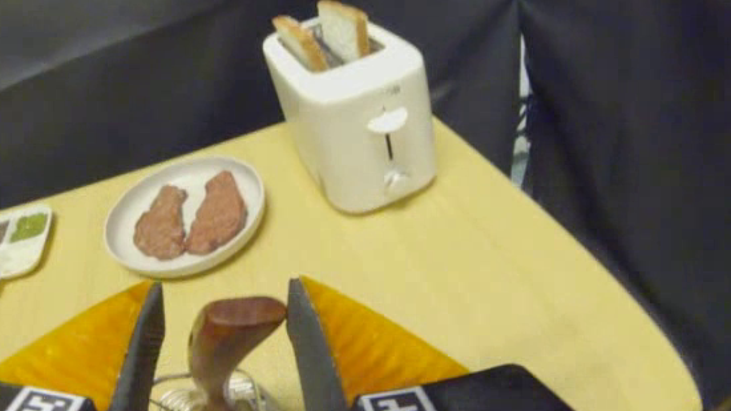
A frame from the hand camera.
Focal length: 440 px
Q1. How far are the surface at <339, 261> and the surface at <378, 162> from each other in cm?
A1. 11.3 centimetres

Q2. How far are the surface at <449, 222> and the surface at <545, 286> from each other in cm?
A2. 12.9 centimetres

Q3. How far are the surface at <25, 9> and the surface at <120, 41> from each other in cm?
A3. 18.1 centimetres

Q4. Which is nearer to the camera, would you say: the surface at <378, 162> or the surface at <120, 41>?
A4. The surface at <378, 162>

